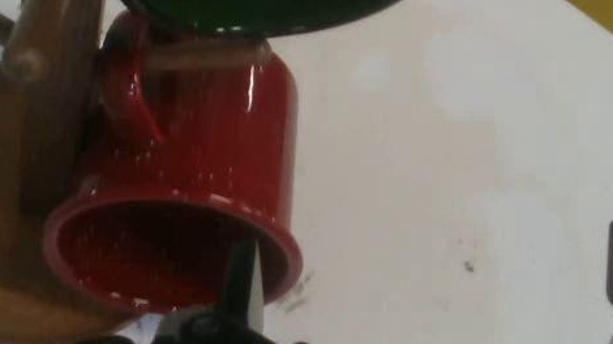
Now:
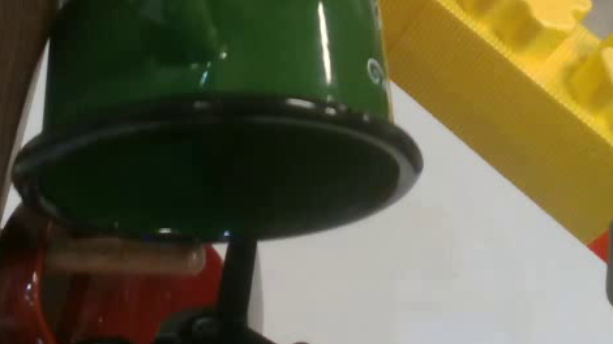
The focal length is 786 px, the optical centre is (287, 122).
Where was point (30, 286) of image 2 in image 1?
[133, 84]
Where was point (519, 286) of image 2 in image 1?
[566, 88]
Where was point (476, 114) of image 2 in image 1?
out of view
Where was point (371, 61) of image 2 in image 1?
out of view
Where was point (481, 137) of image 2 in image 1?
out of view
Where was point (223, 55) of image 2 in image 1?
out of view
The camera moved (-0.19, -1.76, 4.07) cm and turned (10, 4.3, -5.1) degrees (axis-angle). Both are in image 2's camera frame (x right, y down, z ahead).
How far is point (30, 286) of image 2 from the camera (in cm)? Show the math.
In image 1: (133, 84)
Lens distortion: small
Corrected for the turn = (133, 84) rotated by (-10, -4.3, 5.1) degrees = (68, 206)
Disparity in y = 206 − 286 = -80 px
Pixels from centre = 206 − 122 = 84 px
Depth = (focal length × move down − pixels from centre × move ahead) / disparity = (786 × (-1.76) − 84 × 4.07) / (-80) = (-1383.36 − 341.88) / (-80) = -1725.24 / (-80) = 21.6 cm
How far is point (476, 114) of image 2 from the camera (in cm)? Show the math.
In image 1: out of view, so can't triangulate
Depth ≈ 86.4 cm
